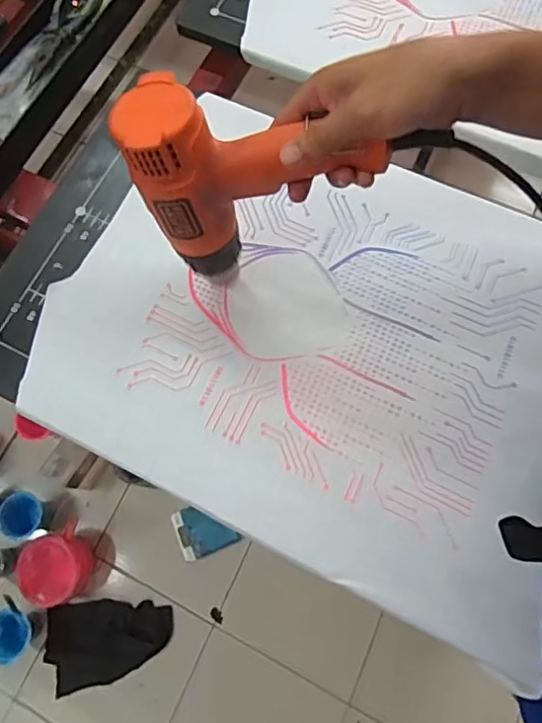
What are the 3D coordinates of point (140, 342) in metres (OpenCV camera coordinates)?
(-0.130, -0.025, 0.562)

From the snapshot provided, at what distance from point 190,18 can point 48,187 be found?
277mm

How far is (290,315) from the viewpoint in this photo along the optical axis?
0.566 m

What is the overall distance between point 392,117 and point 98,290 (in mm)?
354

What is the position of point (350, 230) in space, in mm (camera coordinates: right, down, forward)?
(83, -144, 595)

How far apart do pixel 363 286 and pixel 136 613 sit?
3.470 feet

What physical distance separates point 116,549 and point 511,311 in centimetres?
111.7

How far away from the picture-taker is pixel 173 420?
541mm

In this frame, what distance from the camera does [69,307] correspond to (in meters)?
0.566

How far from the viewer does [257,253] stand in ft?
1.911

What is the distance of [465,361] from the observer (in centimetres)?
56.5

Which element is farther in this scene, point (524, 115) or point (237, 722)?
point (237, 722)

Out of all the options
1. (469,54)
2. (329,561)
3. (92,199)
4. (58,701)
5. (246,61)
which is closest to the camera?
(469,54)

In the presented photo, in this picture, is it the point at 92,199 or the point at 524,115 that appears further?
the point at 92,199

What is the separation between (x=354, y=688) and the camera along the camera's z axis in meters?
1.357

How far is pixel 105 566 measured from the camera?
1.366m

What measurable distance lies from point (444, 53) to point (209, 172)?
0.168 m

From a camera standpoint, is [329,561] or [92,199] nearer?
[329,561]

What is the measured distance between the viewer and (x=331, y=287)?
0.577 metres

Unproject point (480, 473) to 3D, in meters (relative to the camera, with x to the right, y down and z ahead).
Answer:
(0.184, 0.091, 0.540)

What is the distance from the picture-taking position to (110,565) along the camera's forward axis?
1.373m

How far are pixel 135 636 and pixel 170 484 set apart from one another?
0.945 meters

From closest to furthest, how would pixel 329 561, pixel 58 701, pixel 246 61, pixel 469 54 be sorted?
pixel 469 54
pixel 329 561
pixel 246 61
pixel 58 701
